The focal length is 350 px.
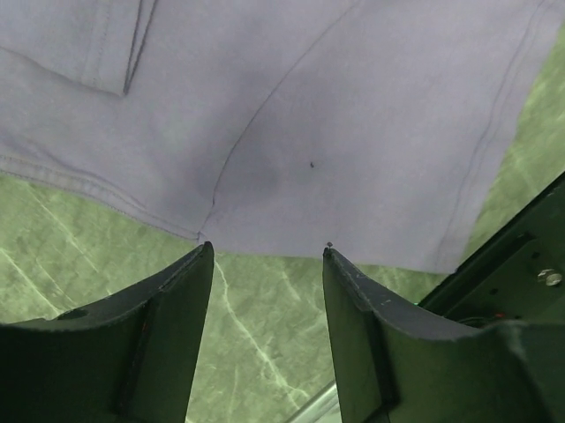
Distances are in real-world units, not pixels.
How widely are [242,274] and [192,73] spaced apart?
127 mm

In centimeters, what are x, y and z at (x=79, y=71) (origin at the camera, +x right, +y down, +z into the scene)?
(-10.1, -7.2, 17.2)

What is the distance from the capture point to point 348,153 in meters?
0.213

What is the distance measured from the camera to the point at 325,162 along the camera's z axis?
21.2 cm

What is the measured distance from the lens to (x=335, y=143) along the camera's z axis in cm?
20.9

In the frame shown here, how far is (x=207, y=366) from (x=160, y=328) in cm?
18.7

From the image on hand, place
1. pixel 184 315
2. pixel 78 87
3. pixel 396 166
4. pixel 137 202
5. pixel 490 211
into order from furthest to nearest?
pixel 490 211, pixel 396 166, pixel 137 202, pixel 78 87, pixel 184 315

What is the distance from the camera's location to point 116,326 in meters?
0.066

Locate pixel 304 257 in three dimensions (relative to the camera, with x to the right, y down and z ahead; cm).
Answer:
(1.5, 3.0, 23.4)

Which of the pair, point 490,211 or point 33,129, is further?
point 490,211

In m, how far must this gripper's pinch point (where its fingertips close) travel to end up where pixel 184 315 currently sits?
0.051

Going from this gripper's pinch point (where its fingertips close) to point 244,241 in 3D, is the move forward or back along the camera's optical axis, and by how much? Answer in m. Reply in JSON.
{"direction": "forward", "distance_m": 0.073}

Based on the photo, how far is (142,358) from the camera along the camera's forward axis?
77 millimetres

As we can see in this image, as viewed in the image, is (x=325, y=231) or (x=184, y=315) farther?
(x=325, y=231)

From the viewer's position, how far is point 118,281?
0.218 meters

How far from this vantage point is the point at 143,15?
0.168 meters

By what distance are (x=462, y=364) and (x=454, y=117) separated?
0.688 ft

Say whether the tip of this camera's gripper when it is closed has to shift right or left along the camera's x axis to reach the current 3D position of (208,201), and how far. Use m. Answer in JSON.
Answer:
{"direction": "left", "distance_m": 0.038}

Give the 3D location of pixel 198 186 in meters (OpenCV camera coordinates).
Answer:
(-0.049, -0.016, 0.204)

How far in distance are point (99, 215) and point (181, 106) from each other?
8.0cm

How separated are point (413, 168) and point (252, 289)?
0.439 feet

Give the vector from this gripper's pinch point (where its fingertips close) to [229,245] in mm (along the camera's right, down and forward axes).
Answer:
(-27, 3, 72)

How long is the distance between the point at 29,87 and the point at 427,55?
0.708 ft

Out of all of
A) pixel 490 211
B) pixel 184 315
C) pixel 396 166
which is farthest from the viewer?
pixel 490 211

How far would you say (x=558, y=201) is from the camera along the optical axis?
0.819 feet

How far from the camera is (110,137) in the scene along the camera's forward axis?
18.6cm
